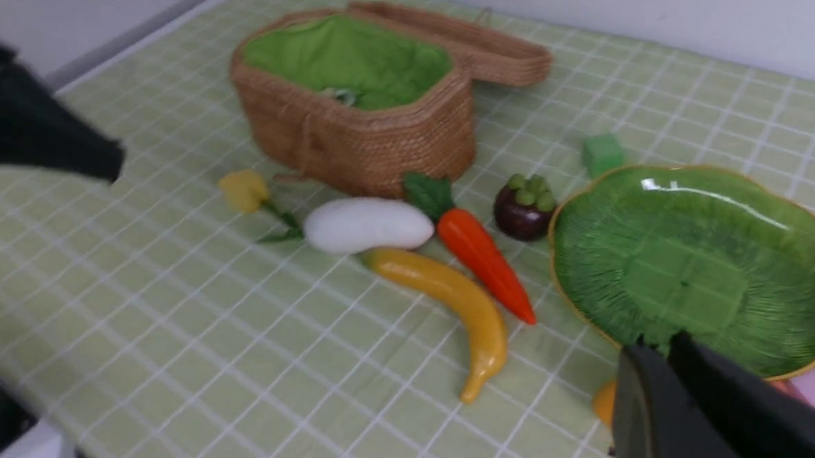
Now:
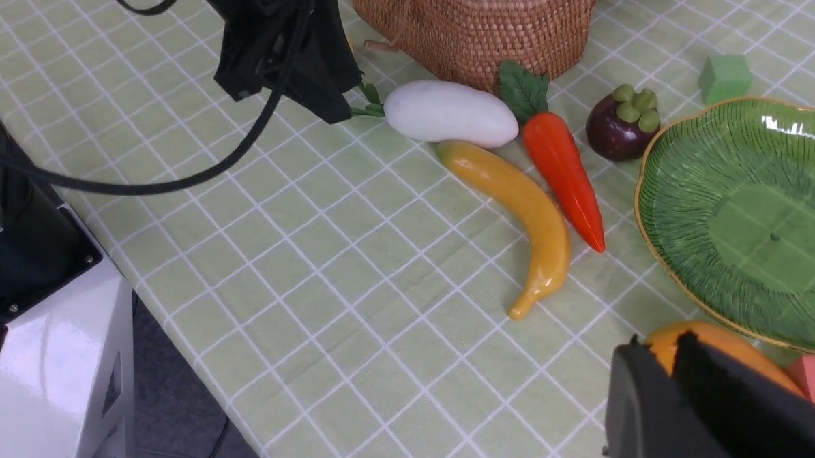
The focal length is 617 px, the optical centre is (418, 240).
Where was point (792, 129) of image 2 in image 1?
[672, 187]
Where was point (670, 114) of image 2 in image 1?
[564, 192]
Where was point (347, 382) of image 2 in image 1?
out of view
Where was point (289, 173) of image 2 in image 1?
[221, 306]
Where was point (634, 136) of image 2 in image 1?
[536, 216]
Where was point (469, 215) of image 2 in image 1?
[405, 312]
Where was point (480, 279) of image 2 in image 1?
[427, 371]
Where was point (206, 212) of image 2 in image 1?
[141, 357]
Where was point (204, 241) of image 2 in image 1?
[143, 386]
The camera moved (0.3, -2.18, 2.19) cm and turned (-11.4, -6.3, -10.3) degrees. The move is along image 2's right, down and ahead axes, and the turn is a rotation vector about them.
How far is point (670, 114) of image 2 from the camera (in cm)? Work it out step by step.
Same point in image 1: (564, 192)
Lens distortion: small
Corrected for the turn = (564, 192) rotated by (11.4, 6.3, 10.3) degrees = (662, 97)
Parallax in y = 97 - 114 = -17 px
Pixels from centre = 97 - 240 = -143 px
Depth = (focal length × move down - pixels from centre × move ahead) / parallax = (617 × (-2.18) - (-143) × 2.19) / (-17) = (-1345.06 - (-313.17)) / (-17) = -1031.89 / (-17) = 60.7 cm
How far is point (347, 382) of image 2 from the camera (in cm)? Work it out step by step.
Same point in image 1: out of view, so can't triangulate
Depth ≈ 48.6 cm
